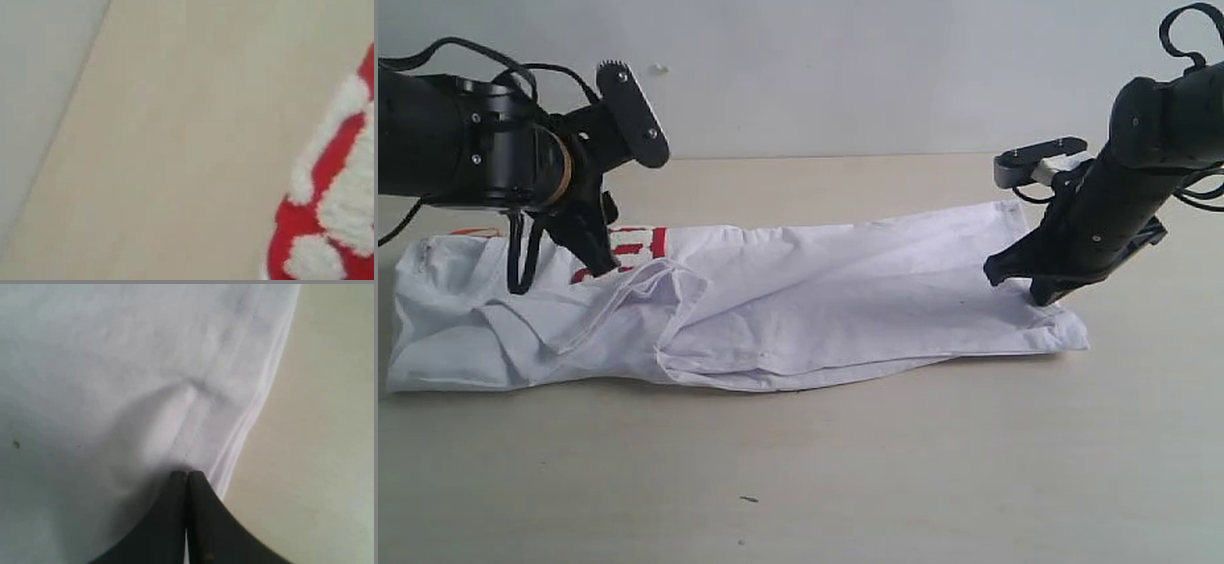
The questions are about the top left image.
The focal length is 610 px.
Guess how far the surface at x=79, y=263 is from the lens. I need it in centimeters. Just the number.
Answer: 37
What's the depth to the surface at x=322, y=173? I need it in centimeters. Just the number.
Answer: 20
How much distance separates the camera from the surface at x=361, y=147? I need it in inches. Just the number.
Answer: 7
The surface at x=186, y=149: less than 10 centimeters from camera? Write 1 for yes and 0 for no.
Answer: 0
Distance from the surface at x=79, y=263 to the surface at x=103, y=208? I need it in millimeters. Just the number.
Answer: 41
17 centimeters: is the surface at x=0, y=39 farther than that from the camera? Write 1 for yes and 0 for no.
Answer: 1
